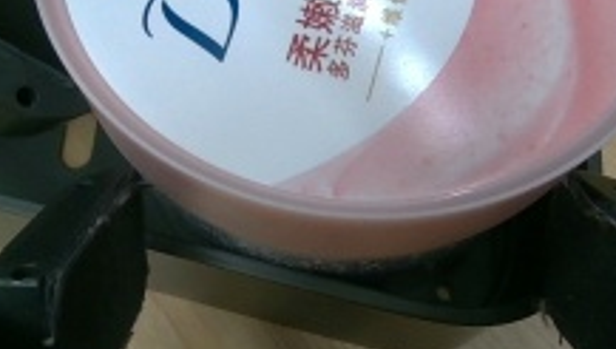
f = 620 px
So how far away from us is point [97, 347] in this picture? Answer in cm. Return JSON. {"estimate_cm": 7}
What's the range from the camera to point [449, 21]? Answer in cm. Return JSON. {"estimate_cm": 7}
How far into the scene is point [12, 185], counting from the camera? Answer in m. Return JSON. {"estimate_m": 0.15}
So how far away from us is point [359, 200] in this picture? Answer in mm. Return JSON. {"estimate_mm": 65}
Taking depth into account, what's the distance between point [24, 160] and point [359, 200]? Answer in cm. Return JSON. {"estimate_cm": 11}
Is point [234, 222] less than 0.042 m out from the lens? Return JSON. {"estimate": false}
